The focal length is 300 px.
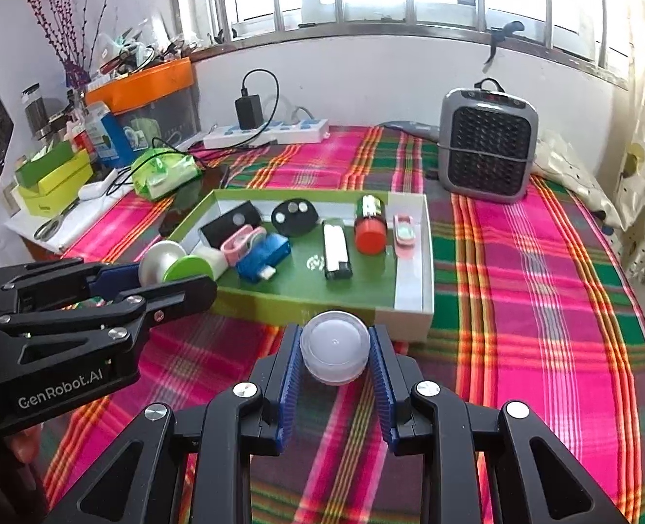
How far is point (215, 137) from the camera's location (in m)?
0.54

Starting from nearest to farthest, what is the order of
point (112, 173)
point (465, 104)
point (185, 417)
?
point (185, 417) → point (465, 104) → point (112, 173)

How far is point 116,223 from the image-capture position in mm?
377

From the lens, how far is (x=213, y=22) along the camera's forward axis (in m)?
0.57

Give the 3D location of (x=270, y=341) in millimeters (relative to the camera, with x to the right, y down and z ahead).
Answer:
(-38, 58, 212)

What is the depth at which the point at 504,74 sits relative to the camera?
39.7cm

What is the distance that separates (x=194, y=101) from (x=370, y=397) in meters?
0.77

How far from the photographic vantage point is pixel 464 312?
210 mm

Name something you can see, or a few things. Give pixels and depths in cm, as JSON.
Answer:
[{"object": "round translucent cap", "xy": [334, 354], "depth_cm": 11.0}]

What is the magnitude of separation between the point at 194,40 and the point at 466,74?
588mm

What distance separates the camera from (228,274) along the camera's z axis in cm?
26.5

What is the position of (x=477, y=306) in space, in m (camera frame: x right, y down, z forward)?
(0.121, 0.036, 0.212)

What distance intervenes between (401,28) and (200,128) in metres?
0.55

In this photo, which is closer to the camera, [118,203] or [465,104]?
[465,104]

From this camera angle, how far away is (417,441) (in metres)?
0.07

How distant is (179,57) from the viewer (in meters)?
0.51

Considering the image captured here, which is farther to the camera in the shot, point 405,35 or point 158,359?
point 405,35

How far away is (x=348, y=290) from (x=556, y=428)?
193mm
